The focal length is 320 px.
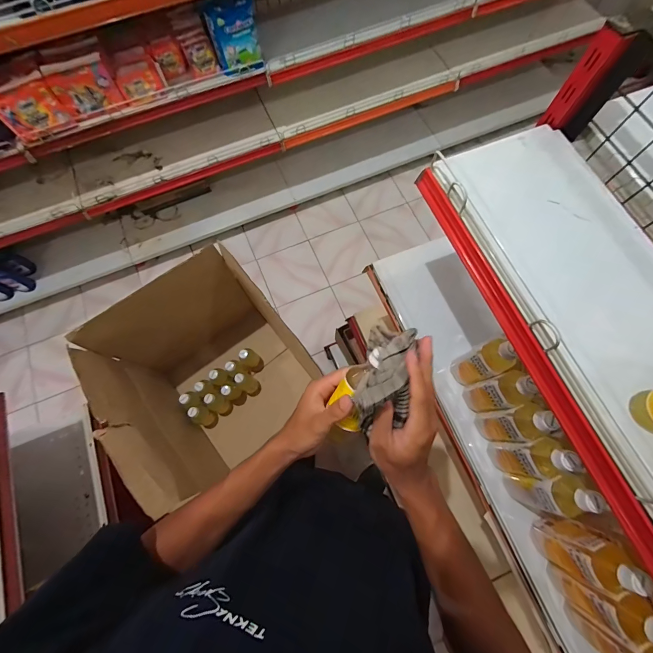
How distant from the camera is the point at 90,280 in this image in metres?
1.624

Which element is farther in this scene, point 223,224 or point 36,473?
point 223,224

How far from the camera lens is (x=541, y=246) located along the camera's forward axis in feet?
1.677

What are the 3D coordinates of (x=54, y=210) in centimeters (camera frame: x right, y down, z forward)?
(-110.9, -47.2, 130.7)

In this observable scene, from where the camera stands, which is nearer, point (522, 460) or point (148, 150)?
point (522, 460)

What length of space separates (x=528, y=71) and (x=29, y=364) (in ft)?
9.456

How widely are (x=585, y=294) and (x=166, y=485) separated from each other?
83.1 centimetres

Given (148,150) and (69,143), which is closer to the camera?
(69,143)

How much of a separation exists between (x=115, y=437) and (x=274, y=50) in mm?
1670

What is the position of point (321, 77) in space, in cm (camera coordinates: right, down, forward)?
(-2.3, -111.5, 143.7)

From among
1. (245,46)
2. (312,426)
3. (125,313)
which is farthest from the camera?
(245,46)

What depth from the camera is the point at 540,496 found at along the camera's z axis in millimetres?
543

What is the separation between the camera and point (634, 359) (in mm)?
445

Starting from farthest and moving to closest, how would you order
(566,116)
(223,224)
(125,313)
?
(223,224), (125,313), (566,116)

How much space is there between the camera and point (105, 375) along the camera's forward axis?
0.700 m

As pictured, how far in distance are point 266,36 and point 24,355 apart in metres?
1.832

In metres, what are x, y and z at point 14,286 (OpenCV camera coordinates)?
(-1.461, -0.188, 1.501)

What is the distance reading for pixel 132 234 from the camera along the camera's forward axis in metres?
1.652

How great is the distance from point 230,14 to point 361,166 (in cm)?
90.2

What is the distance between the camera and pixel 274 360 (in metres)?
1.085

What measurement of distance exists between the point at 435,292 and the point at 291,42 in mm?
1416

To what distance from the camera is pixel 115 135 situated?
1.252 m

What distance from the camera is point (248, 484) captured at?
39.2 centimetres
